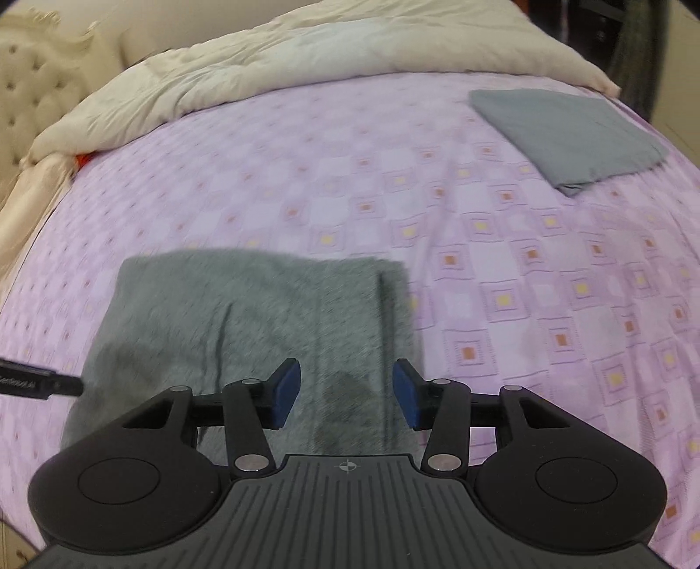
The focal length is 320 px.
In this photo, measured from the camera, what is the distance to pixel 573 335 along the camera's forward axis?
195 mm

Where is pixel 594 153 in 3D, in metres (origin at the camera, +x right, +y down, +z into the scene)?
(0.347, -0.194, 0.320)

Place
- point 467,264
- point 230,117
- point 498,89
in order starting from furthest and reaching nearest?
point 230,117
point 498,89
point 467,264

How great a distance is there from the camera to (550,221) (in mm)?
264

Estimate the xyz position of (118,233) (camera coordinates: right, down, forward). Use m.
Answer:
(-0.365, -0.092, 0.410)

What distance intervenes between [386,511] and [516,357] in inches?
7.33

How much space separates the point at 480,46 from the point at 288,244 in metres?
0.60

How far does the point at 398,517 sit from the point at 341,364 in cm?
17.0

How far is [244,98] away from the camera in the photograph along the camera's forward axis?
2.020 ft

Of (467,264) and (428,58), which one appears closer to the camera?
(467,264)

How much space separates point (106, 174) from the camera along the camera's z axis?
0.57m

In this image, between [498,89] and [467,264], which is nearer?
[467,264]

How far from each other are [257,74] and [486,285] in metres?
0.67

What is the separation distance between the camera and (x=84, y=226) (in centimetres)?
45.9

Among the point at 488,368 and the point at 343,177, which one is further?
the point at 343,177

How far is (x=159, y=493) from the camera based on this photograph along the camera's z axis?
0.04m

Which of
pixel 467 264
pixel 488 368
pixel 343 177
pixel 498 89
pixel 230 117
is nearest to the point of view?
pixel 488 368

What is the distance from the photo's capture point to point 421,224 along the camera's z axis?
0.30 metres

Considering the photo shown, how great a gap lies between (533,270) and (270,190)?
312 millimetres

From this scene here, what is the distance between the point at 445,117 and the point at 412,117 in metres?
0.05

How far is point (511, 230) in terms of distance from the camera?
0.27 meters

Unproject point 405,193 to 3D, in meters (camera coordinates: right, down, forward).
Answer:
(0.064, -0.108, 0.338)

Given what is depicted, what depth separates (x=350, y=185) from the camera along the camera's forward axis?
1.189 feet
